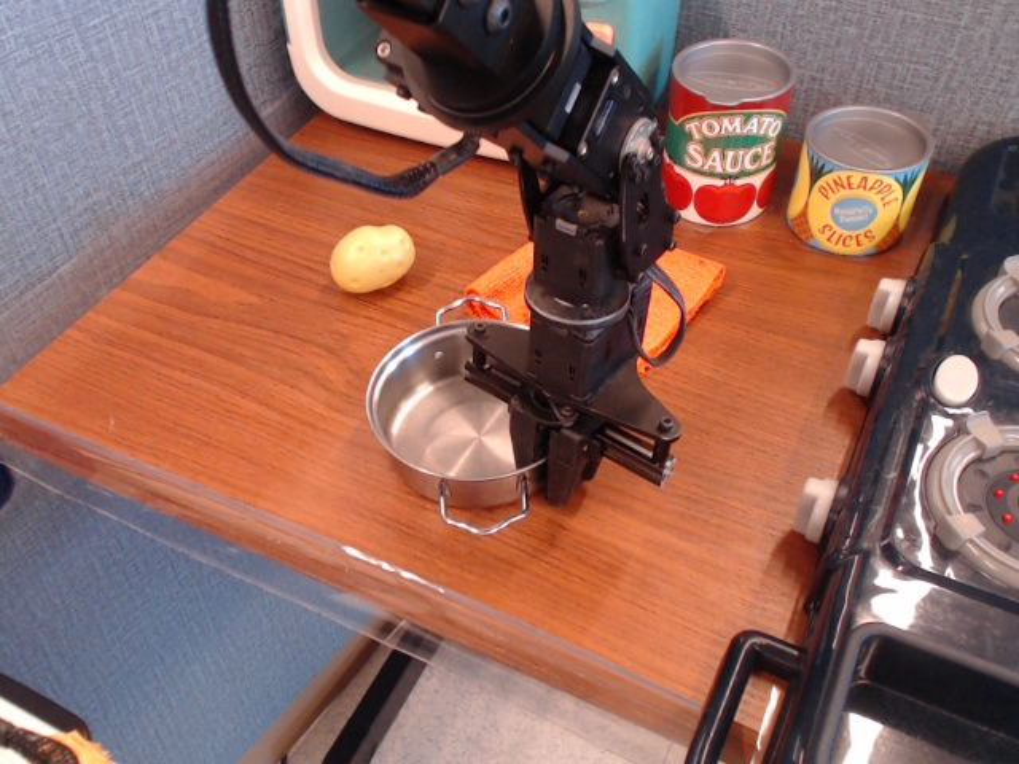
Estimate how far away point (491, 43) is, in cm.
23.0
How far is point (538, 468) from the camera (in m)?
0.425
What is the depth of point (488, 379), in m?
0.420
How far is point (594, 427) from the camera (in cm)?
39.0
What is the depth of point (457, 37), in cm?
21.9
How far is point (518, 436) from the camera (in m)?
0.411
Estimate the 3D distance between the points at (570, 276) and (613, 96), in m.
0.077
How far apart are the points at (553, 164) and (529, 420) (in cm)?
13.8
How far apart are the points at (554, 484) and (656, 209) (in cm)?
13.2
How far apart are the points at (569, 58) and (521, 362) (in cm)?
17.3
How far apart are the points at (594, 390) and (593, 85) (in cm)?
13.5
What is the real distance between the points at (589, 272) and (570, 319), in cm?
1.9
